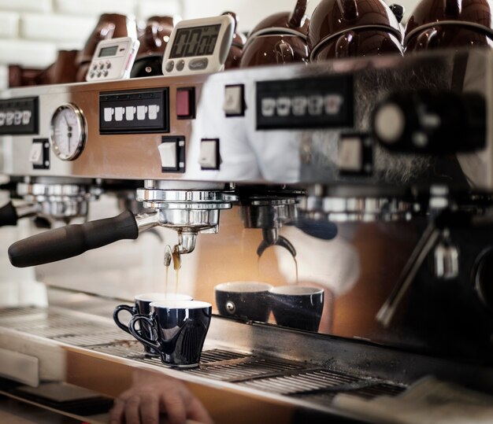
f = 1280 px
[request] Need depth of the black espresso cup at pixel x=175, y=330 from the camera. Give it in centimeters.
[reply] 137.4 centimeters.
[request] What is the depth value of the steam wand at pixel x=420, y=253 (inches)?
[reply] 51.9 inches.
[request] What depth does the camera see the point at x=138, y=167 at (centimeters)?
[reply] 137.5 centimeters.
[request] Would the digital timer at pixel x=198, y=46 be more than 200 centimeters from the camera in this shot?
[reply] No.
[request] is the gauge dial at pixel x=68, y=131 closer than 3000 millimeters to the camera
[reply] Yes.
